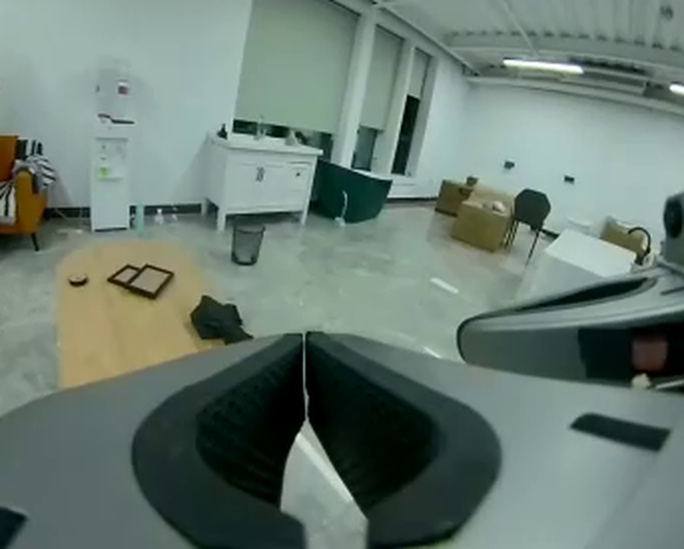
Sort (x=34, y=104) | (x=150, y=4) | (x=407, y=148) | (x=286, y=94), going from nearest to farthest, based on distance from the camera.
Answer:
(x=34, y=104)
(x=150, y=4)
(x=286, y=94)
(x=407, y=148)

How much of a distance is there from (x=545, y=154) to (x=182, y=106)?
18.360ft

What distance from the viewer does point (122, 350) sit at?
2.074 feet

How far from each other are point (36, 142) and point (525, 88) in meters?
6.774

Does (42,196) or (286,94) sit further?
(286,94)

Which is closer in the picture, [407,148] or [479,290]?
[479,290]

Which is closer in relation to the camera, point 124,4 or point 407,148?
point 124,4

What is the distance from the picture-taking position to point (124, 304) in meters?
0.757

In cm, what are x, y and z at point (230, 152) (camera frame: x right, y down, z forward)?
(-85.7, -91.6, 207.2)

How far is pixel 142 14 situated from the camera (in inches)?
54.65

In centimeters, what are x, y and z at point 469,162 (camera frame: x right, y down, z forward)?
(256.1, -208.4, 548.4)

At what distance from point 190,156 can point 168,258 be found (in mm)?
1691

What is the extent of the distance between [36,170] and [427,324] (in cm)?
255.2

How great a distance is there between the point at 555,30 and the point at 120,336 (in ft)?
16.330

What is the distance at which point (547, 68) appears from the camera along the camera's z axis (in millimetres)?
3712

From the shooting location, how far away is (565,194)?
4543 millimetres

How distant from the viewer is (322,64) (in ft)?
9.375

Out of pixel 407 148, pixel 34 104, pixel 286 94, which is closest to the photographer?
pixel 34 104

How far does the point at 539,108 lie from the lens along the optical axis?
14.313 feet

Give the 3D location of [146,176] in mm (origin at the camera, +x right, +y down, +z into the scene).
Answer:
(-1613, -748, 2080)

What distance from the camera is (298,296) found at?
1.823 m

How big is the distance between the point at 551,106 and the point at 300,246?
16.661 ft

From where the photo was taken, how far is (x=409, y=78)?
3798 mm
